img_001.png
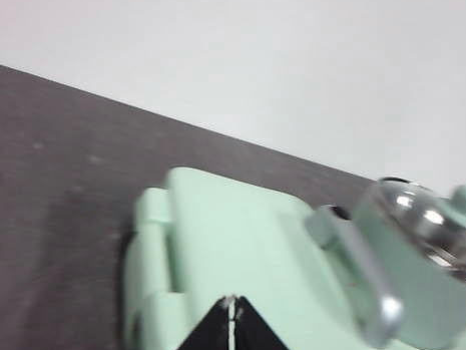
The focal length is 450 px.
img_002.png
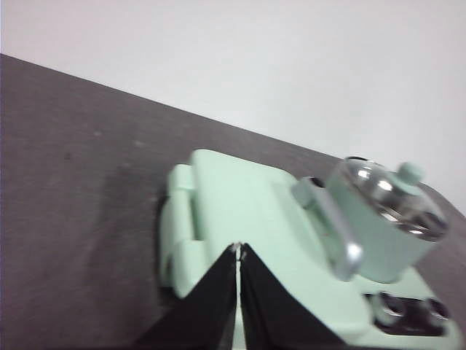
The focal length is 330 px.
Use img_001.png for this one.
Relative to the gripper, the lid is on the right.
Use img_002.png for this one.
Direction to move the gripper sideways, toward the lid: right.
